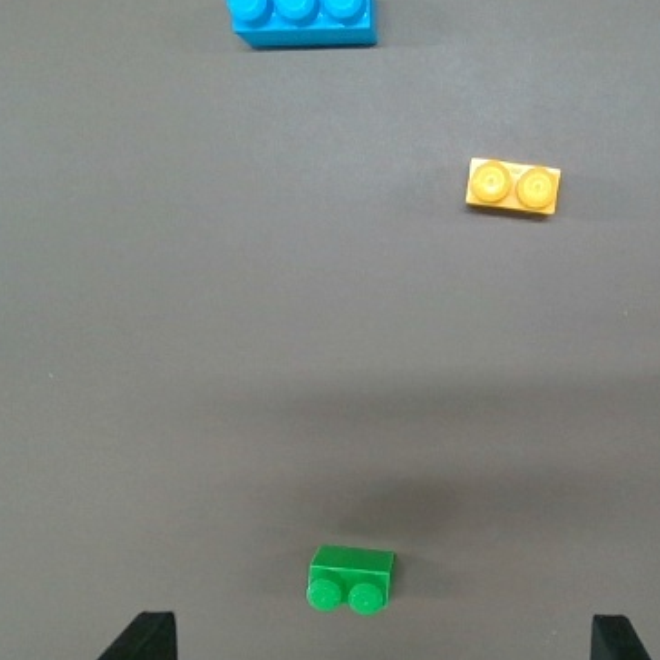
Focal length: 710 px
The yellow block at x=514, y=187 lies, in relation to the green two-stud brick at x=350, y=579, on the right side of it in the image.
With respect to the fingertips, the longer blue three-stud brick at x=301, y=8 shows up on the left side of the frame.
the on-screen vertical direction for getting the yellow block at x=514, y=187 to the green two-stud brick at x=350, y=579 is down
